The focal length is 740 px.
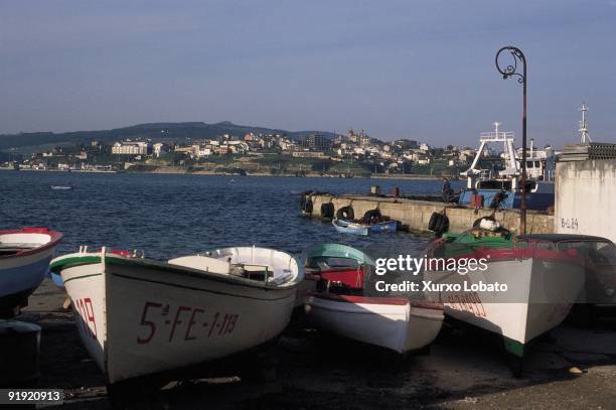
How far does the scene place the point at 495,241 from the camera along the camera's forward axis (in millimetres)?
13469

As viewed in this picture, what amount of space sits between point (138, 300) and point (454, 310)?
6023 mm

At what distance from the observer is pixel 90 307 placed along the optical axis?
898 centimetres

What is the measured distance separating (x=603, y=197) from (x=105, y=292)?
12478mm

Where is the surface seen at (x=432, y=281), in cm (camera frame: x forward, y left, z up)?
(1310, -221, -136)

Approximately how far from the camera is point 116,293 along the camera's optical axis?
8539 millimetres

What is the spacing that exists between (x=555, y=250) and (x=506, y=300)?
1318 millimetres

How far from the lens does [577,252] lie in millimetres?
13195

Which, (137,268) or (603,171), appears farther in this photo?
(603,171)

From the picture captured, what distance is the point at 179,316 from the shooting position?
9078 mm

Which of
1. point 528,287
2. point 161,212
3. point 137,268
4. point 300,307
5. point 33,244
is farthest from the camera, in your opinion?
point 161,212

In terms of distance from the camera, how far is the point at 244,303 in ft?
32.6

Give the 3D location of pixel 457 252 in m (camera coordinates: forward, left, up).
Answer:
(13.05, -2.64, -0.84)

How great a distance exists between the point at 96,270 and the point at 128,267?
40 centimetres

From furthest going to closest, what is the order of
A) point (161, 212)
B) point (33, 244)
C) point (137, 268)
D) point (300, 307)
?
point (161, 212) > point (33, 244) > point (300, 307) > point (137, 268)

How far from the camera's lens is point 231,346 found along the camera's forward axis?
10.0 metres

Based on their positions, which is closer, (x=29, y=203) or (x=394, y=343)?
(x=394, y=343)

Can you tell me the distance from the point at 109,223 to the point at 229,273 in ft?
119

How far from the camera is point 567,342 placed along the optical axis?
42.7 ft

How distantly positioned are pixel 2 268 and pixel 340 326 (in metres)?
5.90

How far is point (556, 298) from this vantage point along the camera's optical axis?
37.1ft

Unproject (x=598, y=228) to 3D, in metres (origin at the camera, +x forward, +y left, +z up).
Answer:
(17.06, -6.71, -0.54)

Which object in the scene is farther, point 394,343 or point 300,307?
point 300,307
